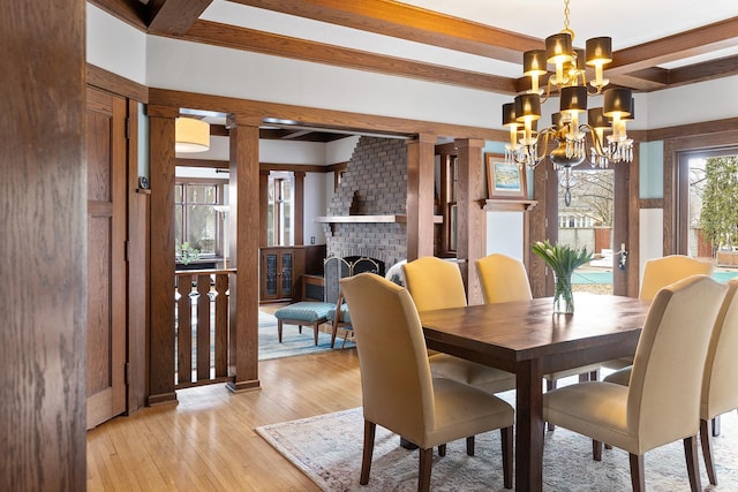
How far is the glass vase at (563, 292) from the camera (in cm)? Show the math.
Opposite edges: (565, 274), (565, 314)
Physical span ≈ 22.6 cm
Span in the image = 314 − 274 = 40 px
Focal length ≈ 570 px
Distance from the camera = focal length × physical span ÷ span in the image = 570 × 22.6 ÷ 40 = 322.1 cm
